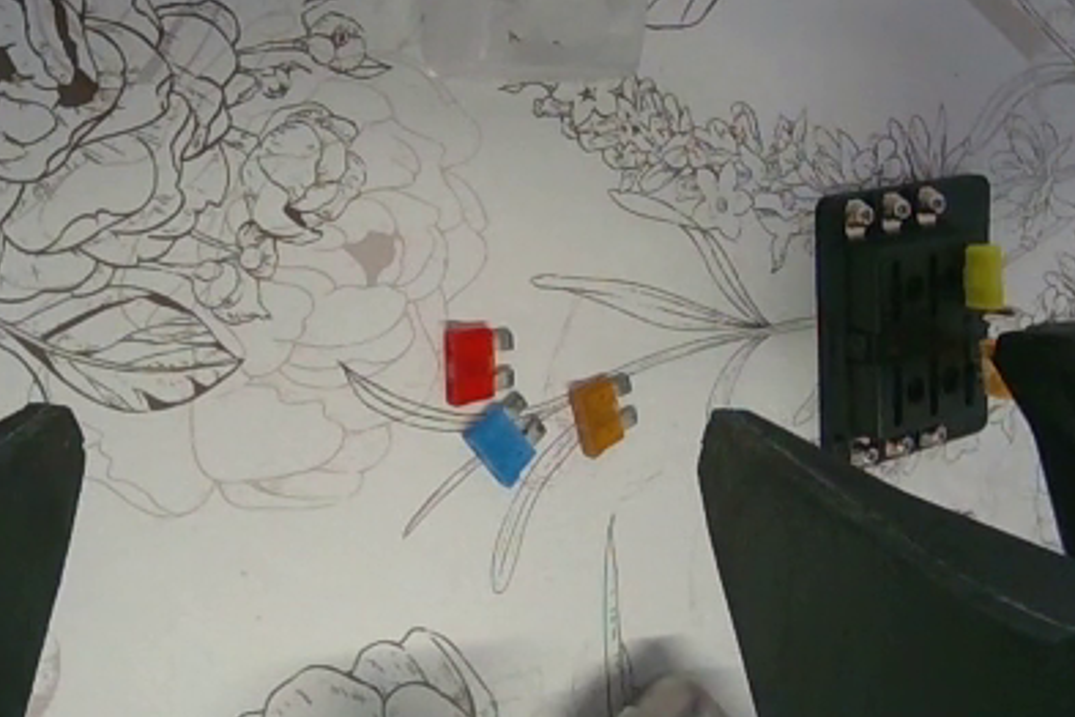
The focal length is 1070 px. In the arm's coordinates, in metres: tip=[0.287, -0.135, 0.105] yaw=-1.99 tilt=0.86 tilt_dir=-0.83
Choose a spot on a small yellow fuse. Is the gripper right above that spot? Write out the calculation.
Small yellow fuse: at (597, 403)
Going straight down, the gripper lands at: (183, 334)
Offset right in the picture: about 0.111 m
Offset up in the picture: about -0.025 m
Picture right, in the arm's axes = (cos(yaw), sin(yaw)) = (cos(-1.99), sin(-1.99)) = (-0.407, -0.913)
Picture up, in the arm's axes = (-sin(yaw), cos(yaw)) = (0.913, -0.407)
Move = offset right * picture right + offset up * picture up = 0.111 * (-0.407, -0.913) + (-0.025) * (0.913, -0.407) = (-0.068, -0.091) m
Target = tip + move = (0.287, -0.135) + (-0.068, -0.091) = (0.219, -0.226) m
Distance to move = sqrt((-0.068)^2 + (-0.091)^2) = 0.114 m
Lined up (within 0.02 m)? 0.114 >= 0.02, so no
